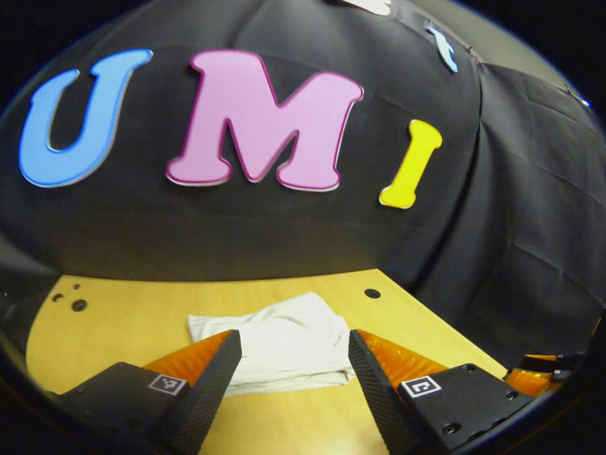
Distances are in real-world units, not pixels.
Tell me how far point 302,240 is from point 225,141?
32.8 centimetres

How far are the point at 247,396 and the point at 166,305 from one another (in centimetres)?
31.1

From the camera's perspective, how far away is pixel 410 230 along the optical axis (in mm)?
702

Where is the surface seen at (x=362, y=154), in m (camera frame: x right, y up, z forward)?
(0.138, 0.194, 0.475)

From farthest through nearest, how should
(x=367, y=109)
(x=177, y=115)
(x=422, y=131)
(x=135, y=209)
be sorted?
1. (x=422, y=131)
2. (x=367, y=109)
3. (x=135, y=209)
4. (x=177, y=115)

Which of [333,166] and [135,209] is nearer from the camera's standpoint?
[135,209]

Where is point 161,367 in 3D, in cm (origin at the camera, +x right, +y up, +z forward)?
(-6.9, -7.7, 6.9)

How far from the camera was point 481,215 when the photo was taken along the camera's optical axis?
660mm

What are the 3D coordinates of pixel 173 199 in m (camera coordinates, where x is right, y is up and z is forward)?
(-0.251, 0.064, 0.373)

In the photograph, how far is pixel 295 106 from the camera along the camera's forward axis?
0.36 meters

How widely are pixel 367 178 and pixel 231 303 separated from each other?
0.48 metres

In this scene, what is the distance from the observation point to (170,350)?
300 mm

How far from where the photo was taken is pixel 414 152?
525mm

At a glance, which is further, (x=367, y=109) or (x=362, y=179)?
(x=362, y=179)

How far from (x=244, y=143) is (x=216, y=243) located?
25.7 centimetres

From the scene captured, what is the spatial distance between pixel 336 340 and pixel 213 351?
0.37 meters

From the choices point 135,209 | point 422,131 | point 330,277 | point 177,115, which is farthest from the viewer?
point 330,277

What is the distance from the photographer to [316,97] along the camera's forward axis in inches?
14.54

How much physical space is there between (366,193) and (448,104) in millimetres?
460

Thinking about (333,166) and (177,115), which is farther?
(333,166)

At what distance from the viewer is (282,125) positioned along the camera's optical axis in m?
0.38

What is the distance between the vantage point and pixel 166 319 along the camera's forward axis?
1.240 ft

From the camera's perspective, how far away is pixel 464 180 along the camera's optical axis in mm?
683
